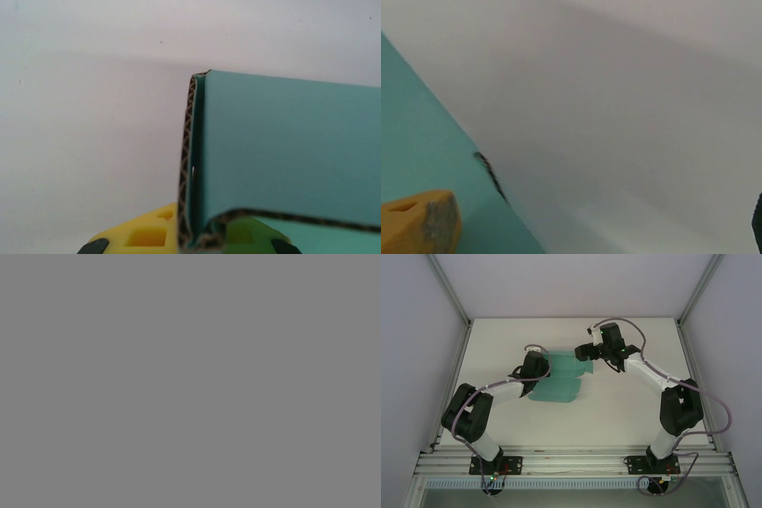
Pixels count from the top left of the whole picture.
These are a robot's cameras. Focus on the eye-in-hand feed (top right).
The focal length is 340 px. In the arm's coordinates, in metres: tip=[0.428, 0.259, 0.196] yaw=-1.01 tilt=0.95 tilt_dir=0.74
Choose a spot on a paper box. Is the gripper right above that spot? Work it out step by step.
Paper box: pixel (393, 127)
Where the gripper would land: (666, 238)
Offset right in the image ≈ -0.085 m
Offset up in the image ≈ 0.033 m
Image right, in the arm's axes = (cos(yaw), sin(yaw)) = (cos(-1.01), sin(-1.01)) = (0.532, -0.847)
Image up, in the arm's axes = (-sin(yaw), cos(yaw)) = (0.847, 0.532)
Move = offset right × image right + offset up × image up = -0.085 × (0.532, -0.847) + 0.033 × (0.847, 0.532) = (-0.017, 0.090) m
New position = tip + move = (0.428, 0.259) + (-0.017, 0.090) = (0.411, 0.349) m
Length of the move = √((-0.017)² + 0.090²) = 0.092 m
Lined up (within 0.02 m)? 0.092 ≥ 0.02, so no
